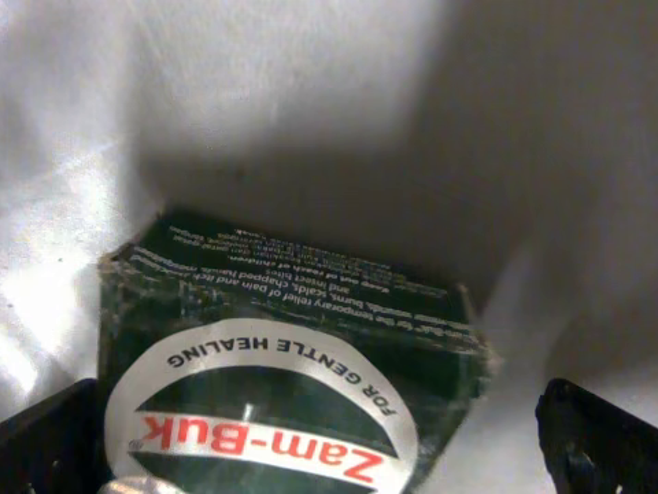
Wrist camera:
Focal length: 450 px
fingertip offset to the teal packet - left: 0.003 metres, up: 0.025 metres and back: 0.015 metres
